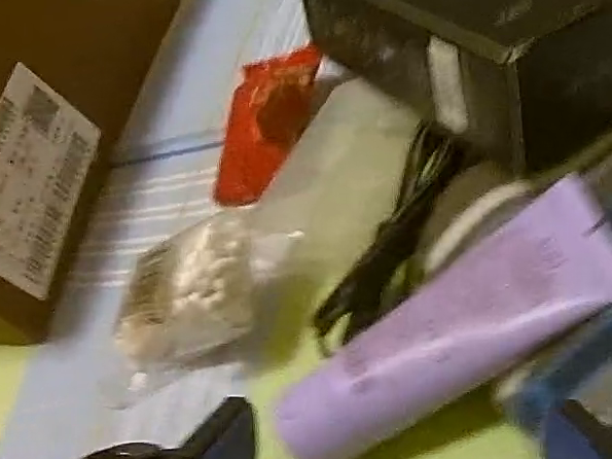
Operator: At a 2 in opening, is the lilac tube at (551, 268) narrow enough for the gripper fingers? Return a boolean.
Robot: true
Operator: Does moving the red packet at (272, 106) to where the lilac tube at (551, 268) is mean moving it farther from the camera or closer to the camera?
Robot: closer
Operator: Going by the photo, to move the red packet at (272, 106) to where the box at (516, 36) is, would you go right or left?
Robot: right
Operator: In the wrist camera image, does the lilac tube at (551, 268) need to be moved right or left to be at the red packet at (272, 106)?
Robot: left
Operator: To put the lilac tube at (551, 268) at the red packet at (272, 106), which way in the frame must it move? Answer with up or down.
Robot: up
